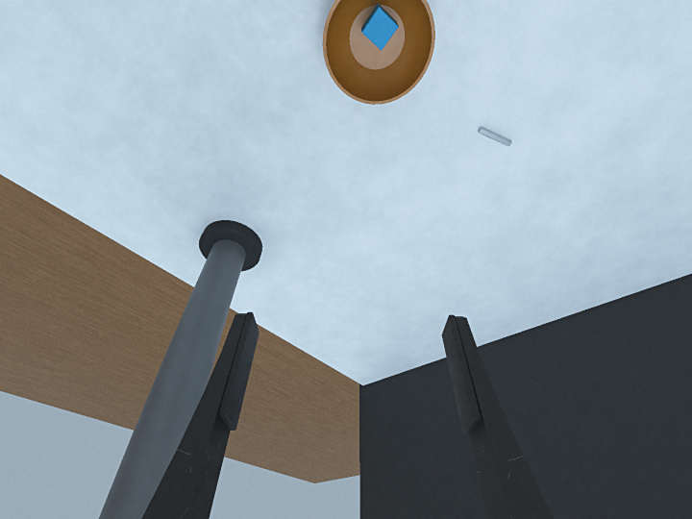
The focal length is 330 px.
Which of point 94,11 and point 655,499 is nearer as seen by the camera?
point 94,11

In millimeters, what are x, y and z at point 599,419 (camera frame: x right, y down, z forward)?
(383, 242, 504)

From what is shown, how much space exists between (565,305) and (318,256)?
17.71 inches

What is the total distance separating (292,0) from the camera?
30.0 cm

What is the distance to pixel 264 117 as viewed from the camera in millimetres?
375

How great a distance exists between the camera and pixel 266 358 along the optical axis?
2612 millimetres

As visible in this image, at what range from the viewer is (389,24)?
11.34 inches

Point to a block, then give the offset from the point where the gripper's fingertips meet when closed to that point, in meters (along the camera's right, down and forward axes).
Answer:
(380, 27), offset (0.028, -0.227, 0.158)

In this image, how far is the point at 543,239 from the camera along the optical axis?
1.608 feet

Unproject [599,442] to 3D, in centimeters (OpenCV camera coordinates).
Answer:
(37.2, 26.9, 49.0)

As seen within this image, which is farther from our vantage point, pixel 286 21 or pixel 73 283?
pixel 73 283

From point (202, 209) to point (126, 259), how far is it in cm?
173.6

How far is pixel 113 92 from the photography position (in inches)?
14.16

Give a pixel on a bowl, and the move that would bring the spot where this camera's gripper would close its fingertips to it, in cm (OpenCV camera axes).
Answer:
[371, 64], offset (2.4, -21.9, 20.0)

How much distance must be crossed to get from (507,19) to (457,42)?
0.046 meters

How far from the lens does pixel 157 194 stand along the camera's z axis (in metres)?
0.451

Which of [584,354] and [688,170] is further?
[584,354]

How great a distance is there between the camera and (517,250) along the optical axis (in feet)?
1.660

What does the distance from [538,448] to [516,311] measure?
0.724 ft
